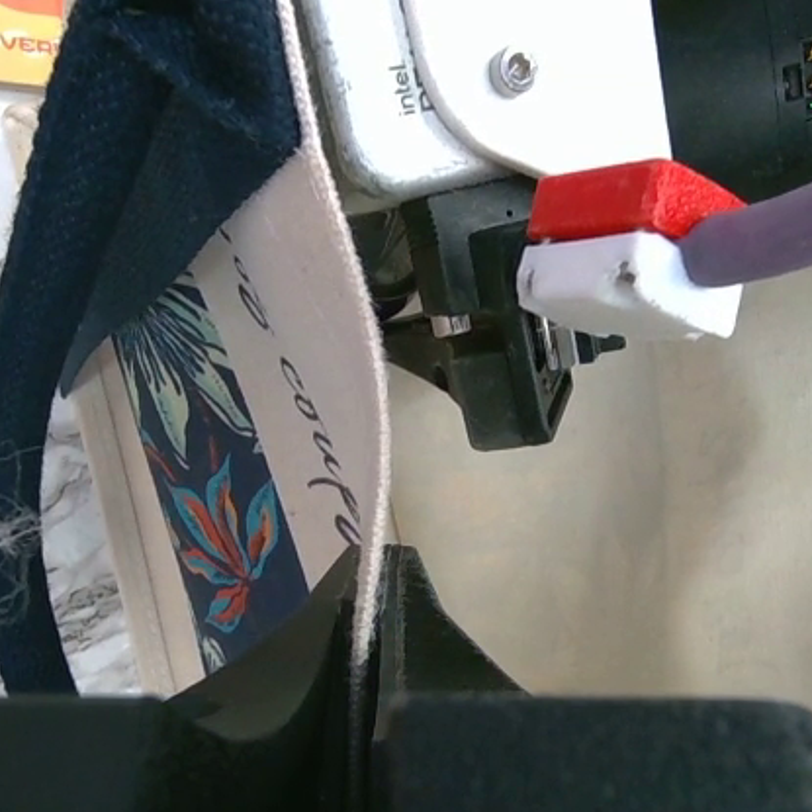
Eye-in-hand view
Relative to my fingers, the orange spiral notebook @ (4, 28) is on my left.
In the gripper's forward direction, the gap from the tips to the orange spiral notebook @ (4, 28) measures 8.6 in.
